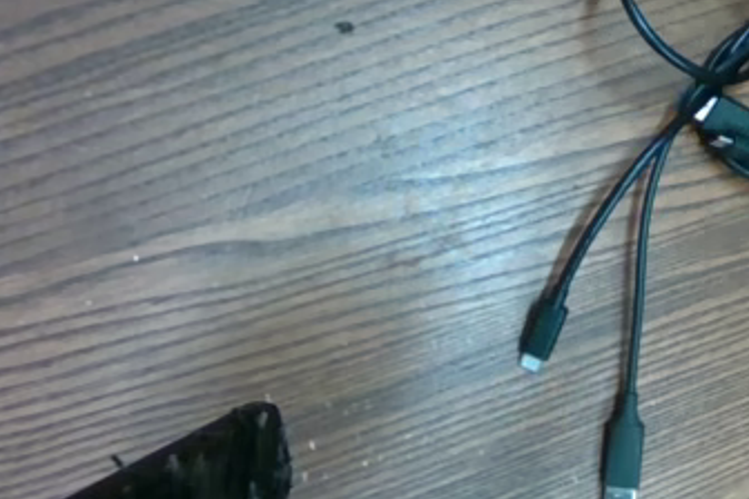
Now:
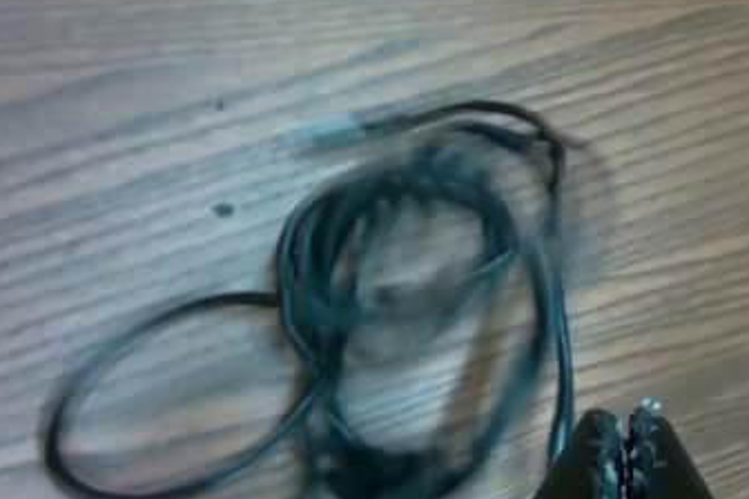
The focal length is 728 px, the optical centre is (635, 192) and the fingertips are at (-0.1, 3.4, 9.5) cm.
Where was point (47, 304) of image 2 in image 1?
[203, 110]
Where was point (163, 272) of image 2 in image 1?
[297, 84]
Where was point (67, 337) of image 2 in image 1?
[222, 139]
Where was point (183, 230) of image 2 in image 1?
[311, 46]
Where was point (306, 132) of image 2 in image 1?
out of view
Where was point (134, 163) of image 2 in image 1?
out of view
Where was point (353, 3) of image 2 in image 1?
out of view
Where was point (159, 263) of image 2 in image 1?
[293, 76]
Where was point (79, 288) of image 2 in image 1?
[227, 96]
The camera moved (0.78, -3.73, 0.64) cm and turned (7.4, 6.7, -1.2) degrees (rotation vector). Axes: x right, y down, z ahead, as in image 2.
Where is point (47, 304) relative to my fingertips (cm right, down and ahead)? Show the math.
Same point in image 1: (203, 110)
Lens distortion: small
Without the rotation = (203, 110) rotated by (-7.4, -6.7, 1.2) degrees = (84, 191)
Parallax in y = 191 − 304 = -113 px
Pixels from centre = 191 − 192 = -1 px
Depth = (focal length × move down − pixels from centre × move ahead) ÷ parallax = (728 × (-3.73) − (-1) × 0.64) ÷ (-113) = (-2715.44 − (-0.64)) ÷ (-113) = -2714.8 ÷ (-113) = 24.0 cm
Right of the camera ≈ -19.6 cm
Down from the camera ≈ 3.8 cm
Offset = (right, down, depth) − fingertips = (-19.6, 3.8, 24.0) − (-0.1, 3.4, 9.5) = (-19.5, 0.4, 14.5) cm
If I closed now, would that point be between the fingertips? no
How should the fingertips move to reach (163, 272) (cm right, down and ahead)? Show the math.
Same point in image 1: (297, 84)
Lens distortion: small
Without the rotation = (297, 84) rotated by (-7.4, -6.7, 1.2) degrees = (193, 167)
Parallax in y = 167 − 272 = -105 px
Pixels from centre = 167 − 192 = -25 px
Depth = (focal length × move down − pixels from centre × move ahead) ÷ parallax = (728 × (-3.73) − (-25) × 0.64) ÷ (-105) = (-2715.44 − (-16)) ÷ (-105) = -2699.44 ÷ (-105) = 25.7 cm
Right of the camera ≈ -16.8 cm
Down from the camera ≈ 2.9 cm
Offset = (right, down, depth) − fingertips = (-16.8, 2.9, 25.7) − (-0.1, 3.4, 9.5) = (-16.7, -0.5, 16.2) cm
If I closed now, would that point be between the fingertips? no
